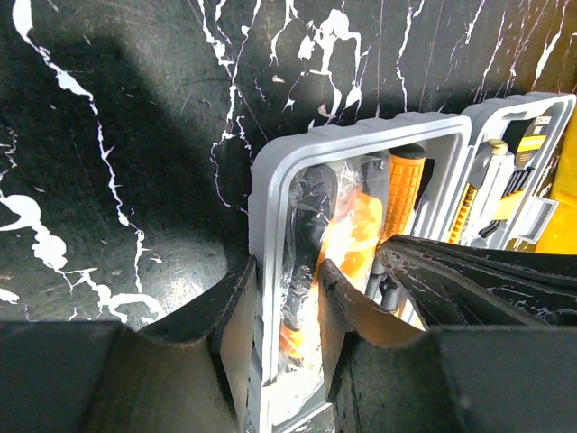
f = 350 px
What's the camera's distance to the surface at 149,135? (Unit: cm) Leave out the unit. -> 11.0
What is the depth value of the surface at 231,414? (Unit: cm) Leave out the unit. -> 7.1
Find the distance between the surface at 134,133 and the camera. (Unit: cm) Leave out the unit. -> 10.7
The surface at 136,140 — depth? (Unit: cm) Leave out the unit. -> 10.9
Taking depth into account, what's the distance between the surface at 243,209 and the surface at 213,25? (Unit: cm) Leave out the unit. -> 6.9
